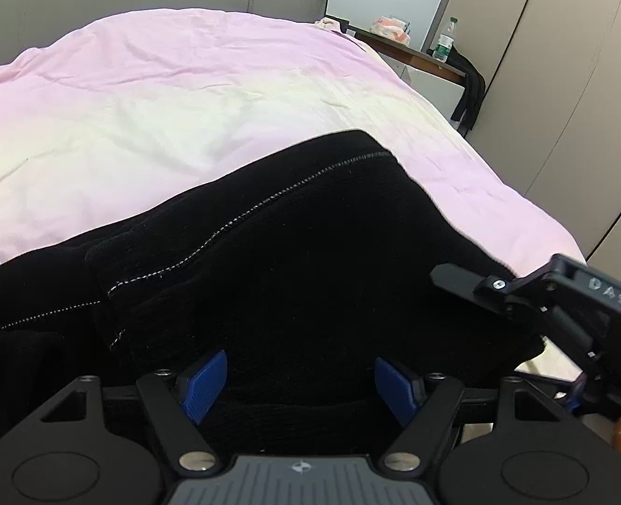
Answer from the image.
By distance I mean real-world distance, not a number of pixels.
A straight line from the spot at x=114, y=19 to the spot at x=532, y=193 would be 155 centimetres long.
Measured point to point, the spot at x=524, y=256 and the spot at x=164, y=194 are 37 centimetres apart.
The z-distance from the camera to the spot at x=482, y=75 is 130 centimetres.
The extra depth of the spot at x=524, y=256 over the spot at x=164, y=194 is 9 centimetres.
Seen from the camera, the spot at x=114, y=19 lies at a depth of 48 centimetres.
